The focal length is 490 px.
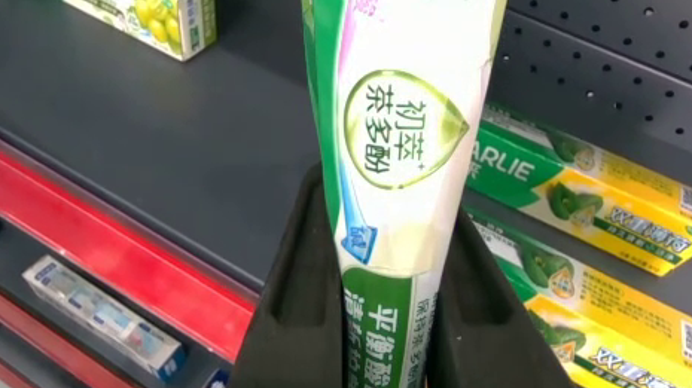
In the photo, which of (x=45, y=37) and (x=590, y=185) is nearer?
(x=590, y=185)

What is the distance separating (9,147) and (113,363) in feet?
1.43

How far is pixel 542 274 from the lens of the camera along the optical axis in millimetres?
231

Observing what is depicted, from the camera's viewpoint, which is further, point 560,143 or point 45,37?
point 45,37

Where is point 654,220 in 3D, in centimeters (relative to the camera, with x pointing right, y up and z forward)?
(17.9, -1.6, 28.4)

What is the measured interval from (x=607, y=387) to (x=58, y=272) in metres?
0.64

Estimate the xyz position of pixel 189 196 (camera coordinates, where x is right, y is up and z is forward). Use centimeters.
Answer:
(-9.2, -0.2, 28.6)

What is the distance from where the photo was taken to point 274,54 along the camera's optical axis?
1.265ft

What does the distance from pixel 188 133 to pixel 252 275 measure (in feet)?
0.38

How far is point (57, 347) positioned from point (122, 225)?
504 mm

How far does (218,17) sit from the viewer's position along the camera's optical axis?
15.98 inches

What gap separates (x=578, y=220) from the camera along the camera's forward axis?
1.003 ft

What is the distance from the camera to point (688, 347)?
222 millimetres

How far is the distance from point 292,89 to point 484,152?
14.8 centimetres

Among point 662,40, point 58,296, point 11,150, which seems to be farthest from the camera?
point 58,296

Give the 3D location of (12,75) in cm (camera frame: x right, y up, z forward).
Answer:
(-22.9, 8.2, 32.9)

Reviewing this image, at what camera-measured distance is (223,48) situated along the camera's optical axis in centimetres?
38.1

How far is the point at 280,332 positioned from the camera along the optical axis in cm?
7.9

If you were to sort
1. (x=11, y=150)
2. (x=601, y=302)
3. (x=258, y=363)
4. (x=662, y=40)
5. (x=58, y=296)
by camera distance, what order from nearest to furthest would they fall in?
(x=258, y=363) < (x=601, y=302) < (x=11, y=150) < (x=662, y=40) < (x=58, y=296)

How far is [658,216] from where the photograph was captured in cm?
28.1

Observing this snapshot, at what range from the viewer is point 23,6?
1.245 ft

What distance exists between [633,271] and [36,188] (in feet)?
1.20

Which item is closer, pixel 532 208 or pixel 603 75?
pixel 532 208
